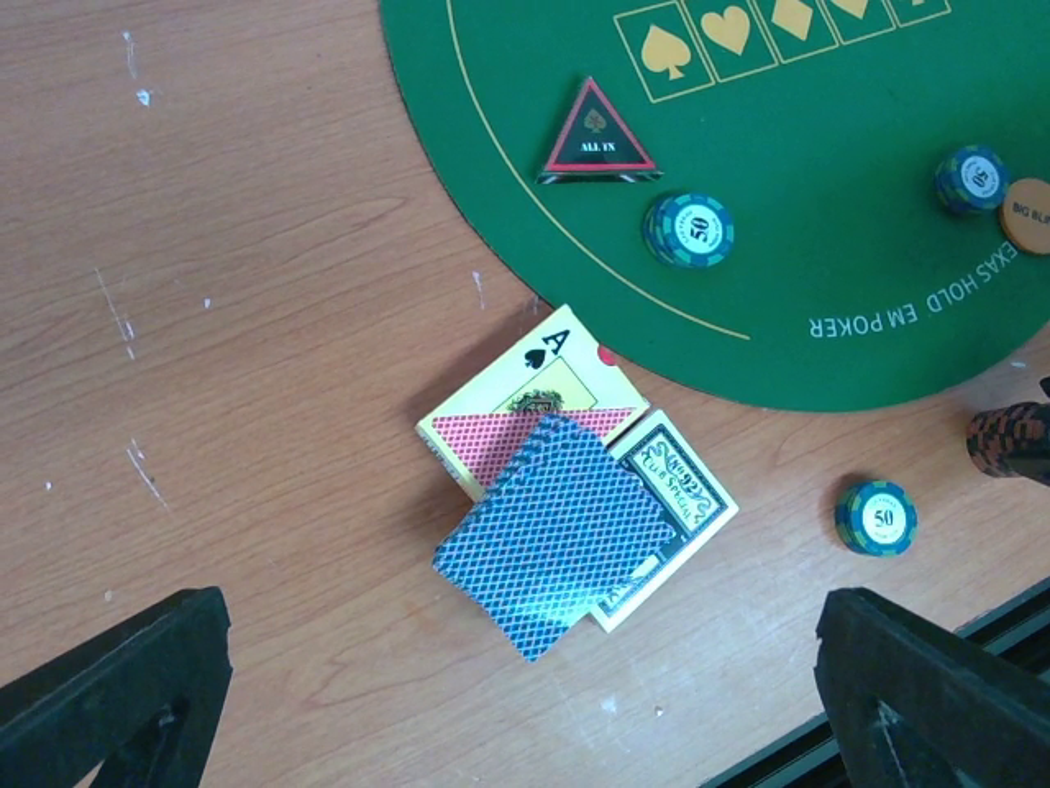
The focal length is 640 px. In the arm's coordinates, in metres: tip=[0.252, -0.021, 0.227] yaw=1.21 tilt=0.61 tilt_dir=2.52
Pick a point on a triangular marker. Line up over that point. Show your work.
Triangular marker: at (596, 148)
Where the gripper would land: (444, 543)
Error right in the image: about 0.076 m
Error up in the image: about 0.200 m
Image right, in the arm's axes = (cos(yaw), sin(yaw)) = (cos(1.21), sin(1.21)) = (0.353, 0.936)
Image up, in the arm's axes = (-sin(yaw), cos(yaw)) = (-0.936, 0.353)
Move = error right * image right + error up * image up = 0.076 * (0.353, 0.936) + 0.200 * (-0.936, 0.353) = (-0.160, 0.142) m
Goal = tip + move = (0.252, -0.021) + (-0.160, 0.142) = (0.092, 0.121) m
Distance to move = sqrt((-0.160)^2 + 0.142^2) = 0.214 m
Lined up before moving (within 0.02 m)? 0.214 >= 0.02, so no
